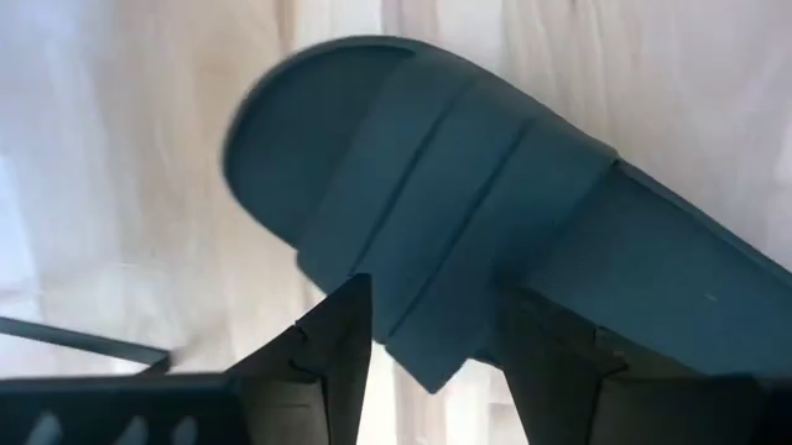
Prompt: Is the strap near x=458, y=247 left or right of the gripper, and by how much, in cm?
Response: right 0.8 cm

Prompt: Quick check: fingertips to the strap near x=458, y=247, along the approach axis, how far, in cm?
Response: 1.4 cm

